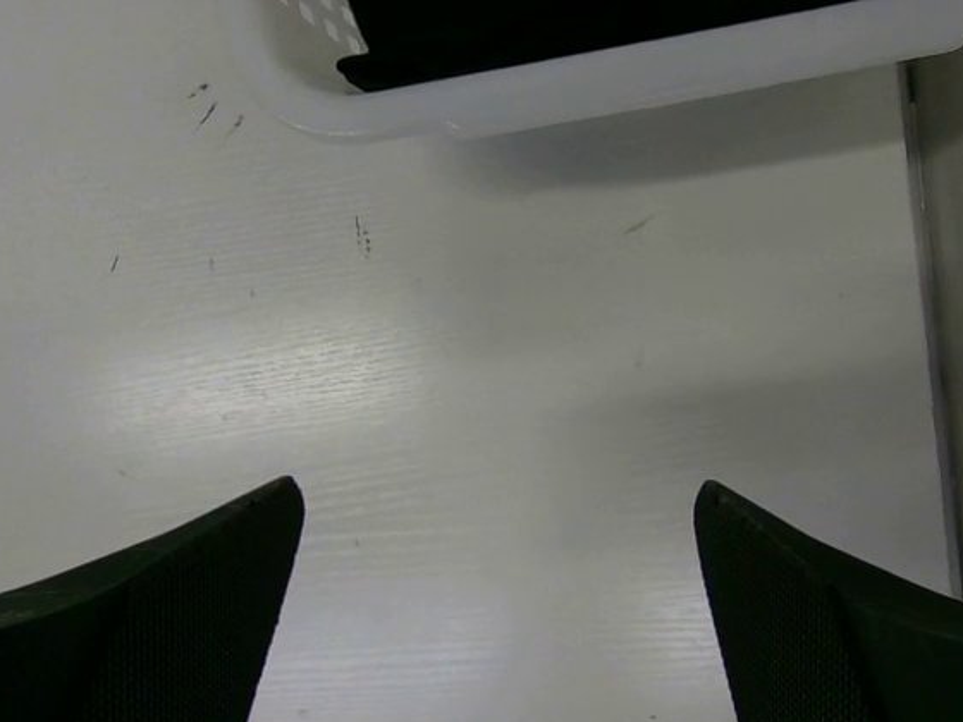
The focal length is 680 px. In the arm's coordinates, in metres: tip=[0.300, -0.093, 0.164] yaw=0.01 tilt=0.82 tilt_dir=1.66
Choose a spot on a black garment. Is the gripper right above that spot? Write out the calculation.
Black garment: at (422, 42)
Where the gripper would land: (540, 432)
Error right in the picture ≈ -0.033 m
Error up in the picture ≈ 0.133 m
Picture right, in the arm's axes = (cos(yaw), sin(yaw)) = (cos(0.01), sin(0.01)) = (1.000, 0.010)
Picture up, in the arm's axes = (-sin(yaw), cos(yaw)) = (-0.010, 1.000)
Move = error right * picture right + error up * picture up = -0.033 * (1.000, 0.010) + 0.133 * (-0.010, 1.000) = (-0.034, 0.133) m
Target = tip + move = (0.300, -0.093) + (-0.034, 0.133) = (0.266, 0.040) m
Length of the move = sqrt((-0.034)^2 + 0.133^2) = 0.137 m
Lined up (within 0.02 m)? 0.137 >= 0.02, so no
